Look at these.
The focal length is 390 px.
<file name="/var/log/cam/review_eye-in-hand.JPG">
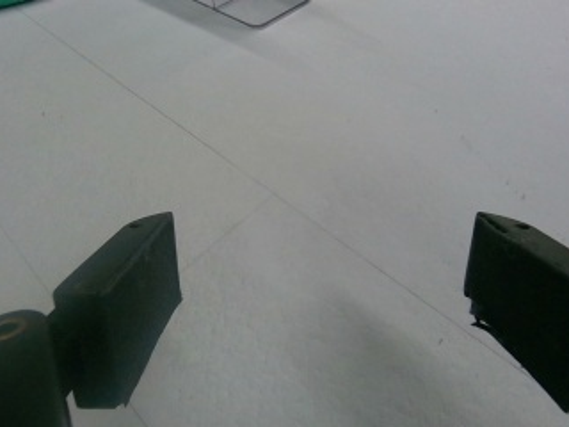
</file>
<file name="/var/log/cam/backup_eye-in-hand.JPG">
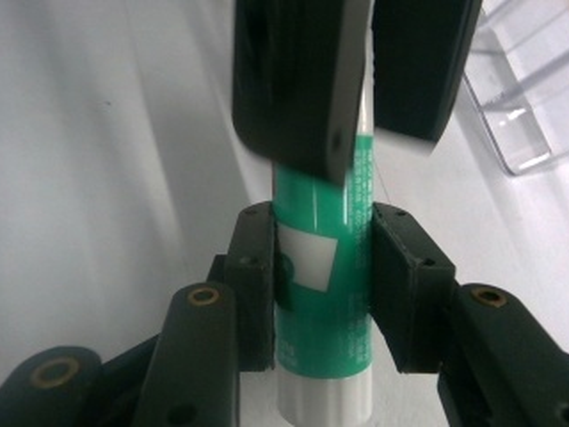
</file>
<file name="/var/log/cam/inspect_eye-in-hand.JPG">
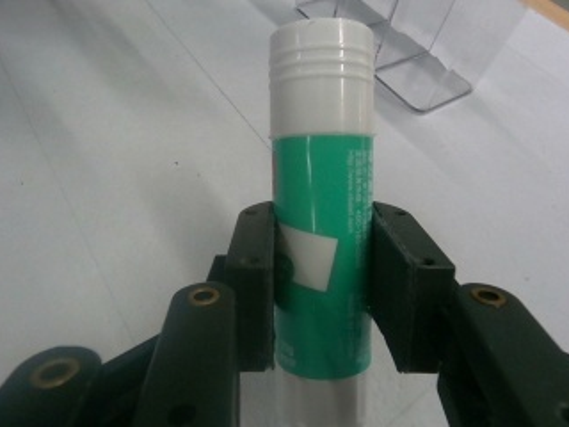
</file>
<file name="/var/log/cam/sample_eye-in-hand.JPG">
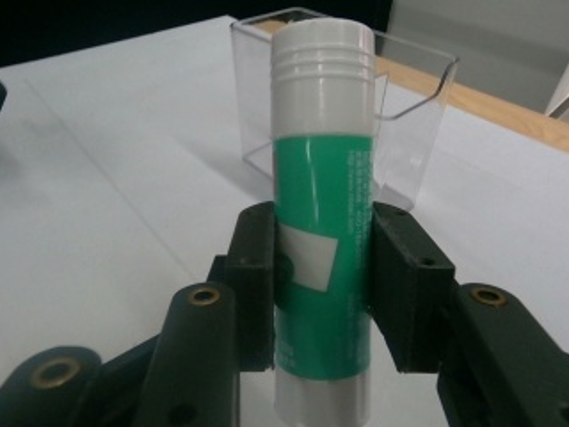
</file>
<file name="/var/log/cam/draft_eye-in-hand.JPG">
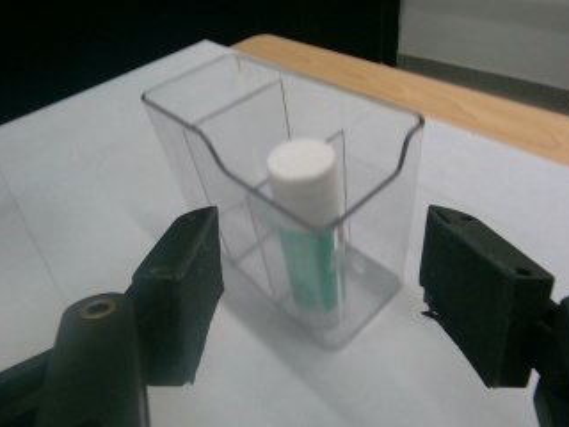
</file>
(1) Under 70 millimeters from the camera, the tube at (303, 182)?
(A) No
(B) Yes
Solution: A
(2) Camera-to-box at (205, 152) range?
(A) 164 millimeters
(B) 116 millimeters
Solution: A
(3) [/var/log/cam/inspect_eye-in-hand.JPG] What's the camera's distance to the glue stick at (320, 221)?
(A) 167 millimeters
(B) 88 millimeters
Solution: B
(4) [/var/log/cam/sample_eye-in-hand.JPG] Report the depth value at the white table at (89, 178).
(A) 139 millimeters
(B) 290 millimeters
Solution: B
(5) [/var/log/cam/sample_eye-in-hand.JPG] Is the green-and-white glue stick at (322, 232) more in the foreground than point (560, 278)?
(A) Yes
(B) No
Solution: A
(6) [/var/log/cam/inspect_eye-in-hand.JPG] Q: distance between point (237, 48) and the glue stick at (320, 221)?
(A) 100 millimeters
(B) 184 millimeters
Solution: B
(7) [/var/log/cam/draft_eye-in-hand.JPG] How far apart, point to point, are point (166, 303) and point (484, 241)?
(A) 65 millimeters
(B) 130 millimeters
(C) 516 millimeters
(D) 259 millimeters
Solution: A
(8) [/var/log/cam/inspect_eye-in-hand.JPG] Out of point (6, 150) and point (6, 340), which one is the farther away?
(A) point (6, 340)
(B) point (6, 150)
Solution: B
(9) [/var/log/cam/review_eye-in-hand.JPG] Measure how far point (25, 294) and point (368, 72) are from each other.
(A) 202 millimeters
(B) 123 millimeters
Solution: A
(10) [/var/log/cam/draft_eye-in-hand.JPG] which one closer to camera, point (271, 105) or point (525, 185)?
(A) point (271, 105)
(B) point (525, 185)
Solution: A
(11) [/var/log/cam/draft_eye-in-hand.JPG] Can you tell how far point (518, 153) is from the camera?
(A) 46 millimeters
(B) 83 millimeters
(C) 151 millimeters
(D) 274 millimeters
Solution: D
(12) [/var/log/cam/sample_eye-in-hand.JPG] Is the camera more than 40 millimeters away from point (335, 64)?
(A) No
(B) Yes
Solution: B
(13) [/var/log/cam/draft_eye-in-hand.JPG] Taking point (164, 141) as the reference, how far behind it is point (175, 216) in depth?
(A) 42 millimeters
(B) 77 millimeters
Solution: B
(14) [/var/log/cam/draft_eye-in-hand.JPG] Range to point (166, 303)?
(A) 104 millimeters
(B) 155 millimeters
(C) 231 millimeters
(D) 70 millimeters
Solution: D
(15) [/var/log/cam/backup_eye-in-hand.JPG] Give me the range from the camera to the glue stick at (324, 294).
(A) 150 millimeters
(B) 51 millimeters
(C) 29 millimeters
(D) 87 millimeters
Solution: D
